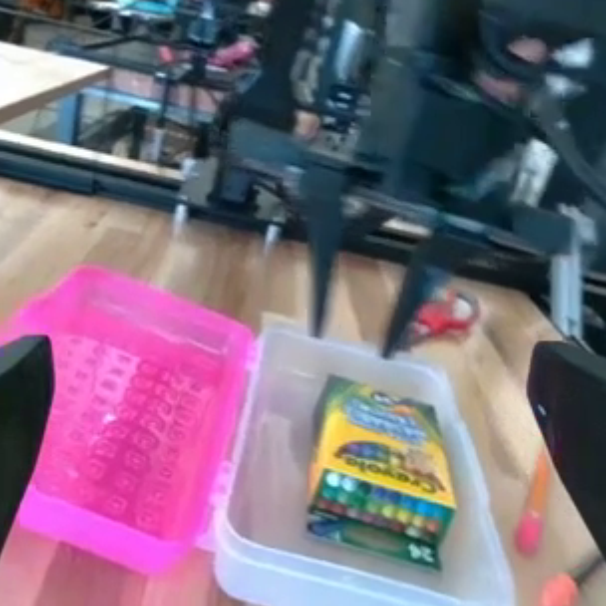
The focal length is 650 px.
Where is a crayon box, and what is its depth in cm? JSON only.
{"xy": [381, 473], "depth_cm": 33.7}
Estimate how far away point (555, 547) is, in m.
0.36
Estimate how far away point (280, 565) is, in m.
0.27
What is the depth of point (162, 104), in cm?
164.2
